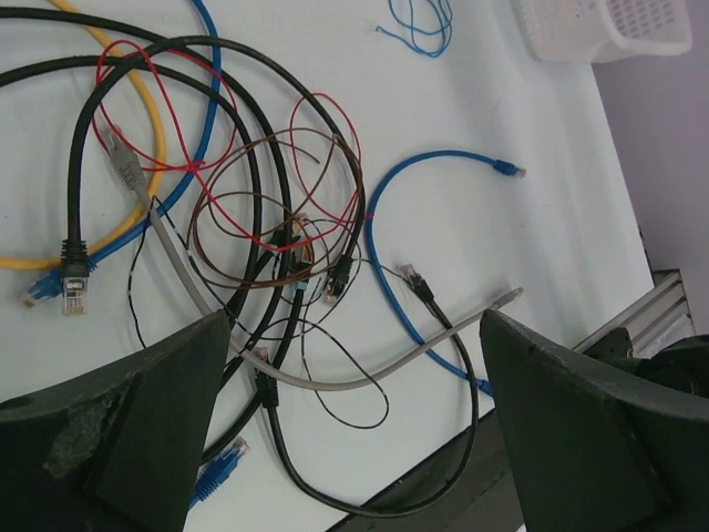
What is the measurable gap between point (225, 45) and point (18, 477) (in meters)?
0.322

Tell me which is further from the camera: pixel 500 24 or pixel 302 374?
pixel 500 24

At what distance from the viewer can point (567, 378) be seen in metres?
0.087

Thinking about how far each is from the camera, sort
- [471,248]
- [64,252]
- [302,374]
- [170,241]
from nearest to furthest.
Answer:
1. [64,252]
2. [170,241]
3. [302,374]
4. [471,248]

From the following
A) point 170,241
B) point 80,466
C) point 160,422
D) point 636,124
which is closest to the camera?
point 80,466

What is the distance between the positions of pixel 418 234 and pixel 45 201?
0.291 m

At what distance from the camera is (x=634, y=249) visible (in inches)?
24.94

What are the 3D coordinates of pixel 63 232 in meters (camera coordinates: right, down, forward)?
(-0.180, -0.023, 0.261)

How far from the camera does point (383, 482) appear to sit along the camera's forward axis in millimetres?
361

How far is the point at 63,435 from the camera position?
0.066 metres

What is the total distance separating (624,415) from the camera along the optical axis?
6.9 cm

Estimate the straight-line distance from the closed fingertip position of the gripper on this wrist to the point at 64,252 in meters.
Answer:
0.190

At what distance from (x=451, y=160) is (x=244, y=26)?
23.1 cm

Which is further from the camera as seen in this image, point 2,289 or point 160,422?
point 2,289

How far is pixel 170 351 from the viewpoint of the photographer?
104 millimetres

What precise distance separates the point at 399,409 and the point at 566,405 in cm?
30.6

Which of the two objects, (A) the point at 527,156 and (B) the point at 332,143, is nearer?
(B) the point at 332,143

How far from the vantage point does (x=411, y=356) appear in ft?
1.245

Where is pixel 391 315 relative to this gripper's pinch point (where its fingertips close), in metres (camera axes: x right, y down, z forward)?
(0.031, 0.023, 0.236)

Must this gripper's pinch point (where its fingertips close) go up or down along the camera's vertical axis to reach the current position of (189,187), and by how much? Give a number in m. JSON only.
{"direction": "up", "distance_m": 0.075}

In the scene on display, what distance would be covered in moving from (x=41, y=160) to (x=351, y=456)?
0.299m

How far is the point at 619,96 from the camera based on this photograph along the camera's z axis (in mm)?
680

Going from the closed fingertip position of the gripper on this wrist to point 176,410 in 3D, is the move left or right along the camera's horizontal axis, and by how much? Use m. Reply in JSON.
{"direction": "left", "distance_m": 0.043}

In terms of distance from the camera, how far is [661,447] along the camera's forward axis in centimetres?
6.0

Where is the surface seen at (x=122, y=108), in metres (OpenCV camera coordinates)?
(-0.158, -0.108, 0.287)

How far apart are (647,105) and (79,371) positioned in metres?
0.795

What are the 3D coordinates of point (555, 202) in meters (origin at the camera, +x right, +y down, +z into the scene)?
(0.247, -0.084, 0.540)
